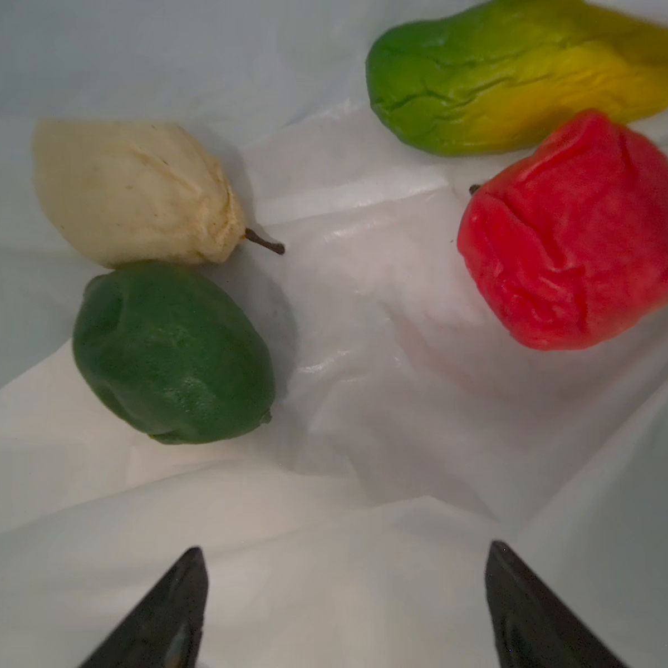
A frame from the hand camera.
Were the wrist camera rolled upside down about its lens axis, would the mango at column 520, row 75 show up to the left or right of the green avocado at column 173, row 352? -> left
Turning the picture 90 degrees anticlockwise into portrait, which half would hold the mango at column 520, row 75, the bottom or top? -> top
